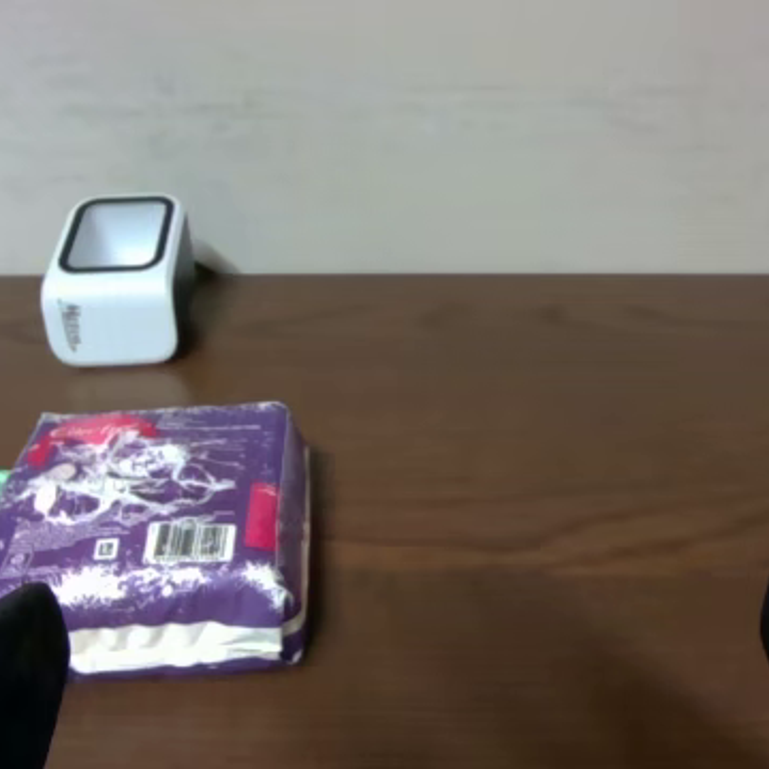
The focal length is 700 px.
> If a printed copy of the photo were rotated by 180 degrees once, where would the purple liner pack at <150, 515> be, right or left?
right
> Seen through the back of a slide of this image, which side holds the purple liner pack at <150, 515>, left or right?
right
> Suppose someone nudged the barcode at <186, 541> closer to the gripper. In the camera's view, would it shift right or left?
right
